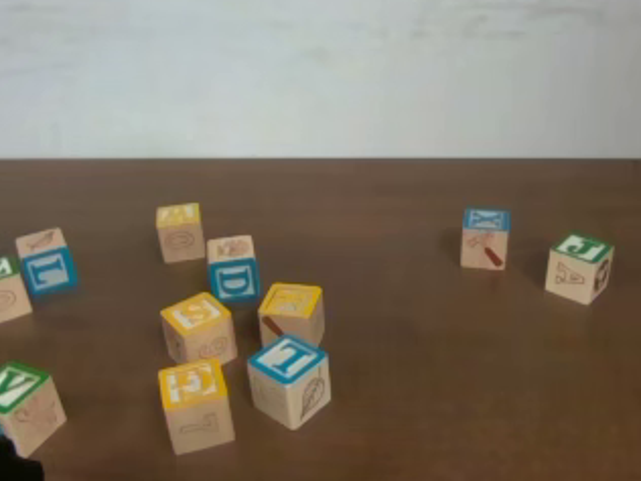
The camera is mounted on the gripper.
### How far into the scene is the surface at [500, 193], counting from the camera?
550 mm.

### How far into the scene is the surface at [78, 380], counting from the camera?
375 mm.

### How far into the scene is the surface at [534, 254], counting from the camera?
463 mm.

